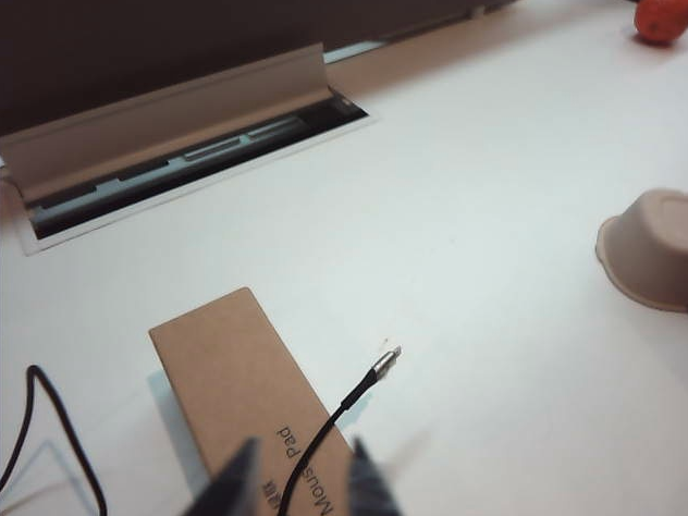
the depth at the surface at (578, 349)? Approx. 37 cm
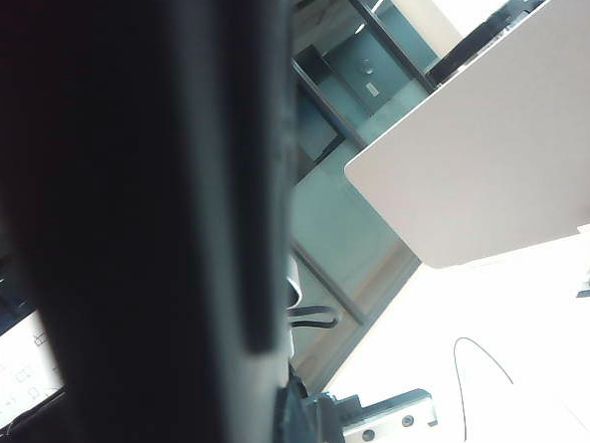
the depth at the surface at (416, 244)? Approx. 102 cm
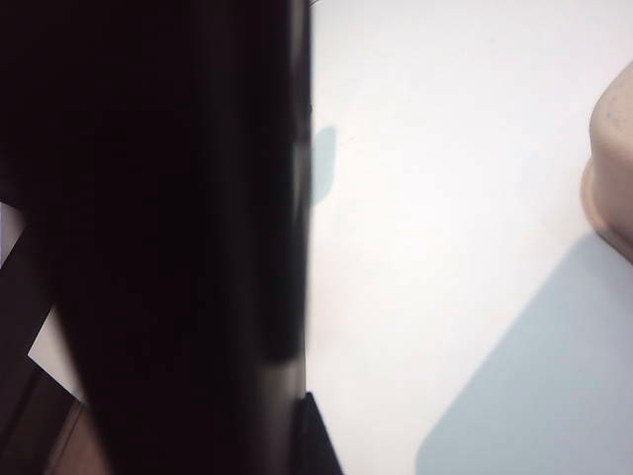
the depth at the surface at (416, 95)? Approx. 34 cm
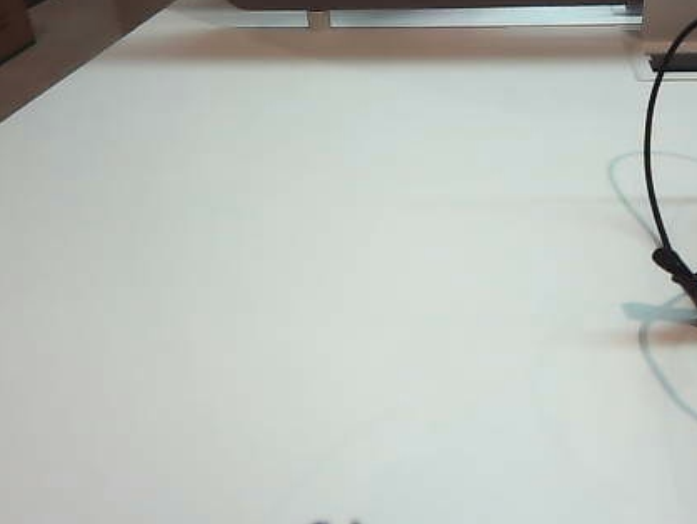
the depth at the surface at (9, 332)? Approx. 39 cm
